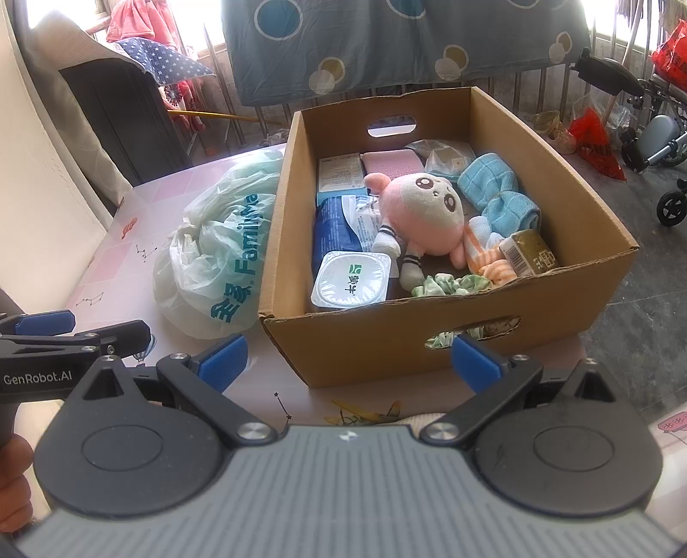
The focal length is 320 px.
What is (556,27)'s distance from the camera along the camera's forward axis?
0.922 meters

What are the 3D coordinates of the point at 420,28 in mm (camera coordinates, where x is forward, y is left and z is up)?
(1079, -298, 1015)

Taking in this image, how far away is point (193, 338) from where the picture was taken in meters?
0.337

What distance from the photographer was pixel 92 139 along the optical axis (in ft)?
1.668

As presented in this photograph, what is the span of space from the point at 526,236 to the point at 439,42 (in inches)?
50.77

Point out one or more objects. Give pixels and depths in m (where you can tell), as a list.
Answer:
- small carton [530,253]: 0.253 m
- foil-lidded tub [352,281]: 0.266 m
- pink plush toy [423,215]: 0.297 m
- wheelchair [657,129]
- blue towel [500,195]: 0.327 m
- green scrunchie [451,286]: 0.265 m

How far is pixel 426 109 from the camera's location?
0.444 meters

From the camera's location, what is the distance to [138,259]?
1.581 feet

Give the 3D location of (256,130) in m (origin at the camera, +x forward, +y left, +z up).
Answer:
(1.601, 0.520, 0.735)

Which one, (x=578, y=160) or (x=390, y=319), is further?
(x=578, y=160)

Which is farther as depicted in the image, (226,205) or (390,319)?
(226,205)

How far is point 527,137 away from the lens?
0.289 meters

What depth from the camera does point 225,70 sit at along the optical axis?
1.344 metres

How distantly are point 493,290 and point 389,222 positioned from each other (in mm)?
154

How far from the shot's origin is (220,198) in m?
0.344

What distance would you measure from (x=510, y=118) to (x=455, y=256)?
18.3cm

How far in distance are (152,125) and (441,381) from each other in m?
1.059

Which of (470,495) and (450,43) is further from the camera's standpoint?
(450,43)
